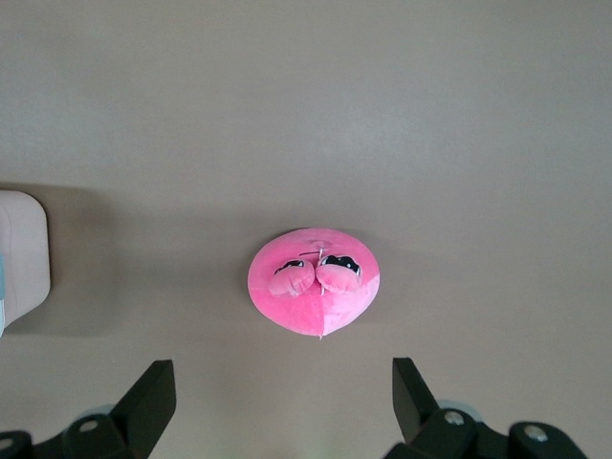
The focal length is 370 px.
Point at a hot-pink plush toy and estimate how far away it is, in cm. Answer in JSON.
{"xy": [316, 276], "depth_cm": 44.8}
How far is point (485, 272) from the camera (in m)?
0.61
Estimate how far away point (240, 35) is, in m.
0.55
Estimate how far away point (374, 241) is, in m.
0.60
